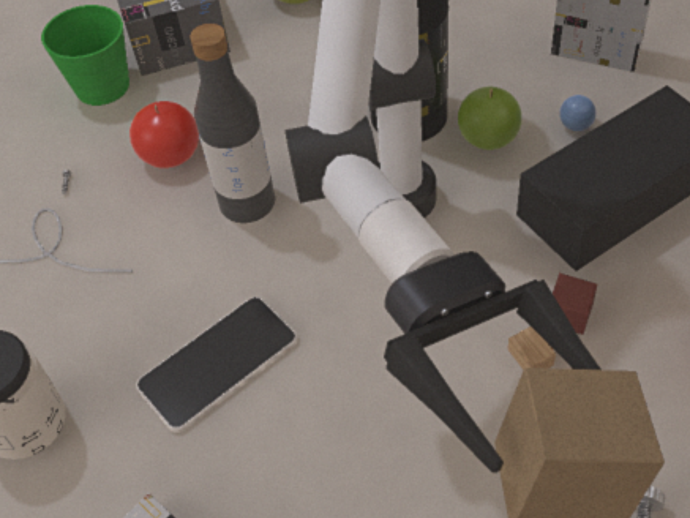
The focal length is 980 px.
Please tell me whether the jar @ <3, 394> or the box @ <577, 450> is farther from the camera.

the jar

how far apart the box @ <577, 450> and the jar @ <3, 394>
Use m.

around 0.495 meters

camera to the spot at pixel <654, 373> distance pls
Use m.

around 0.890 meters

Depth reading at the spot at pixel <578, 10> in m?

around 1.080 meters

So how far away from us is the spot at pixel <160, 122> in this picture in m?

around 1.034 meters

